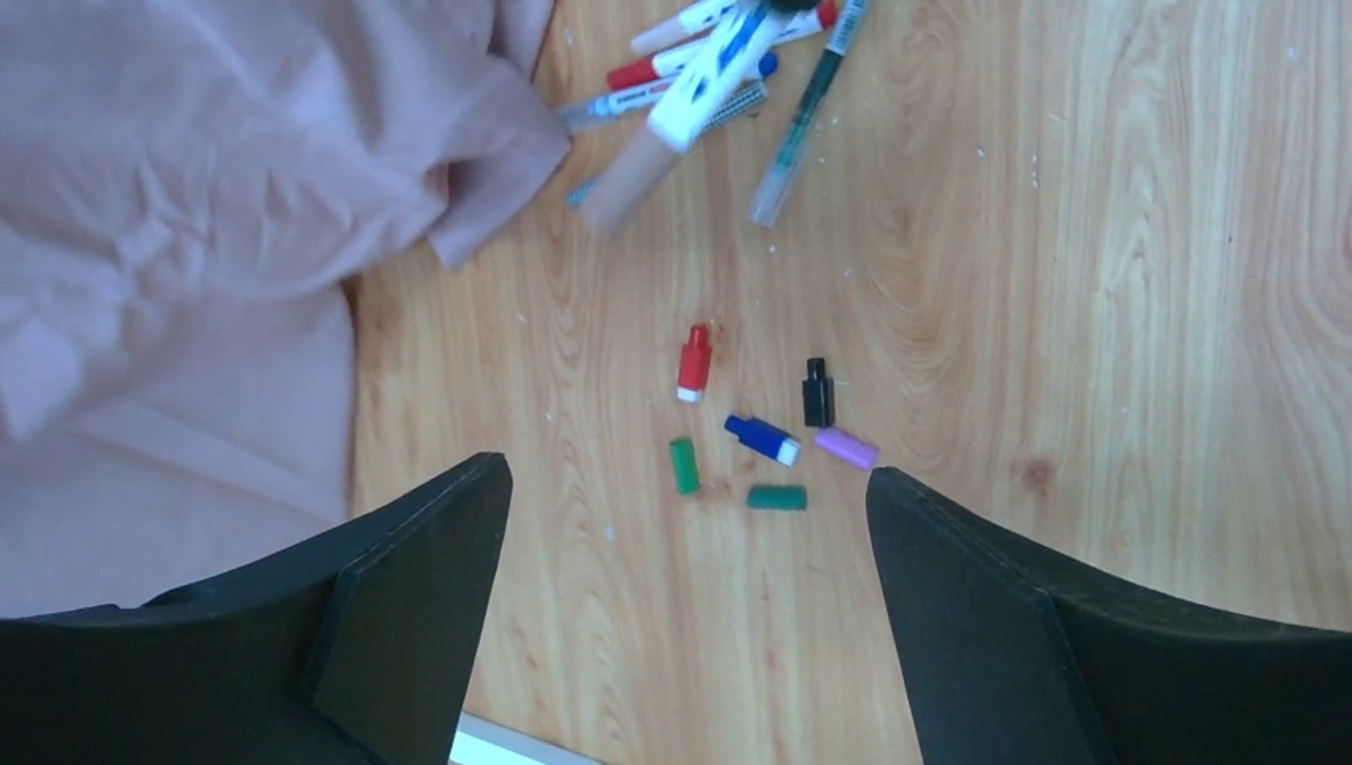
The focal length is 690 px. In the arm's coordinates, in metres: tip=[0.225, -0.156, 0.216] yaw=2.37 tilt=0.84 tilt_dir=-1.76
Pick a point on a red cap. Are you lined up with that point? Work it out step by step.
Red cap: pixel (697, 354)
Where the gripper would land, going straight down: (919, 357)
Offset right in the picture ≈ -0.112 m
Offset up in the picture ≈ -0.008 m
Picture right, in the arm's axes = (cos(yaw), sin(yaw)) = (cos(2.37), sin(2.37)) = (-0.717, 0.697)
Picture up, in the arm's axes = (-sin(yaw), cos(yaw)) = (-0.697, -0.717)
Move = offset right · picture right + offset up · picture up = -0.112 · (-0.717, 0.697) + (-0.008) · (-0.697, -0.717) = (0.086, -0.072) m
Target = tip + move = (0.225, -0.156) + (0.086, -0.072) = (0.311, -0.228) m
Length of the move = √(0.086² + (-0.072)²) = 0.112 m
Lined up (within 0.02 m)? 0.112 ≥ 0.02, so no
